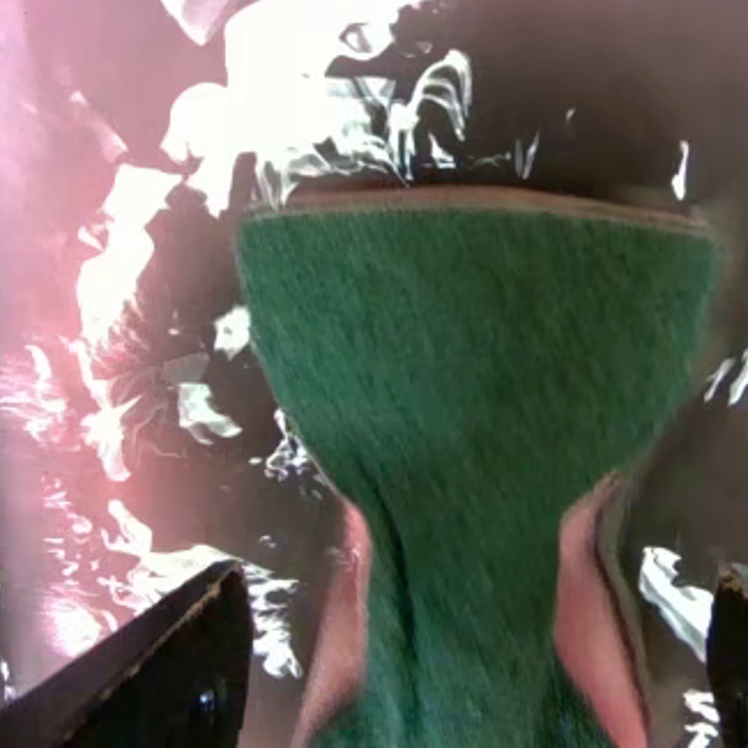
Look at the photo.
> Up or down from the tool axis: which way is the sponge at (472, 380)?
up
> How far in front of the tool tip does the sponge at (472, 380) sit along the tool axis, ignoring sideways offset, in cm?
0.5 cm
